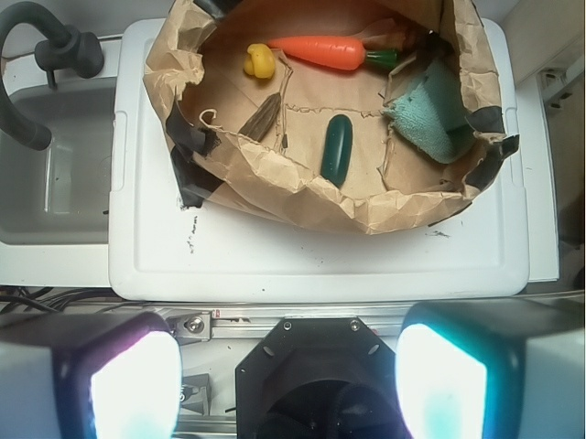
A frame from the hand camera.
From the camera, how far is the wood chip @ (262, 117)?
28 centimeters.
Which is further into the scene, the point at (528, 164) or the point at (257, 176)?
The point at (528, 164).
What depth would a depth sensor at the camera report for the white tray @ (301, 265)?
28 centimeters.
The point at (289, 33) — depth?
29 centimeters.
Let me check the distance from the white tray @ (301, 265) to the wood chip @ (262, 117).
14 centimeters.
How far into the scene is the point at (436, 150), counting from the camera?
26 centimeters.
How far from the camera would you say the point at (320, 290) is?
28 centimeters.
